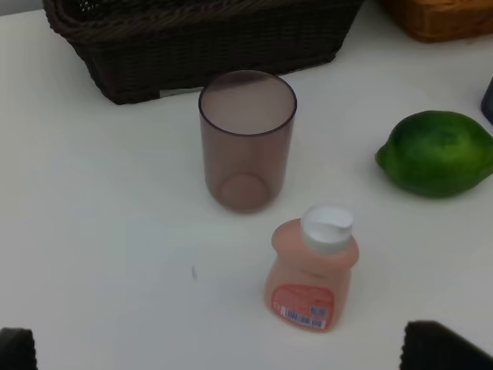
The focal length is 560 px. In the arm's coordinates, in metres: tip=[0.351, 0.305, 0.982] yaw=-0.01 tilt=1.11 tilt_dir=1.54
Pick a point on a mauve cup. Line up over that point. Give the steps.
Mauve cup: pixel (246, 138)
Going straight down, the gripper lands: below the image
Gap right in the image ~ 0.035 m
Gap up in the image ~ 0.217 m
Image right, in the arm's axes = (cos(yaw), sin(yaw)) = (cos(-0.01), sin(-0.01)) = (1.000, -0.010)
Image up, in the arm's axes = (-sin(yaw), cos(yaw)) = (0.010, 1.000)
Move = gap right * image right + gap up * image up = 0.035 * (1.000, -0.010) + 0.217 * (0.010, 1.000) = (0.037, 0.217) m
Target = tip + move = (0.351, 0.305) + (0.037, 0.217) = (0.388, 0.522) m
Length of the move = sqrt(0.037**2 + 0.217**2) = 0.220 m
Already lined up (within 0.02 m)? 0.220 >= 0.02, so no
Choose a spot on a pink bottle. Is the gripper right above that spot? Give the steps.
Pink bottle: pixel (314, 272)
Going straight down, the gripper lands: below the image
Gap right in the image ~ 0.070 m
Gap up in the image ~ 0.126 m
Image right, in the arm's axes = (cos(yaw), sin(yaw)) = (cos(-0.01), sin(-0.01)) = (1.000, -0.010)
Image up, in the arm's axes = (-sin(yaw), cos(yaw)) = (0.010, 1.000)
Move = gap right * image right + gap up * image up = 0.070 * (1.000, -0.010) + 0.126 * (0.010, 1.000) = (0.071, 0.125) m
Target = tip + move = (0.351, 0.305) + (0.071, 0.125) = (0.422, 0.430) m
Length of the move = sqrt(0.071**2 + 0.125**2) = 0.144 m
Lined up (within 0.02 m)? 0.144 >= 0.02, so no
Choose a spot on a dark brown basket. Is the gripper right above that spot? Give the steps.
Dark brown basket: pixel (207, 38)
Going straight down, the gripper lands: below the image
Gap right in the image ~ 0.011 m
Gap up in the image ~ 0.370 m
Image right, in the arm's axes = (cos(yaw), sin(yaw)) = (cos(-0.01), sin(-0.01)) = (1.000, -0.010)
Image up, in the arm's axes = (-sin(yaw), cos(yaw)) = (0.010, 1.000)
Move = gap right * image right + gap up * image up = 0.011 * (1.000, -0.010) + 0.370 * (0.010, 1.000) = (0.015, 0.370) m
Target = tip + move = (0.351, 0.305) + (0.015, 0.370) = (0.366, 0.675) m
Length of the move = sqrt(0.015**2 + 0.370**2) = 0.370 m
Lined up (within 0.02 m)? 0.370 >= 0.02, so no
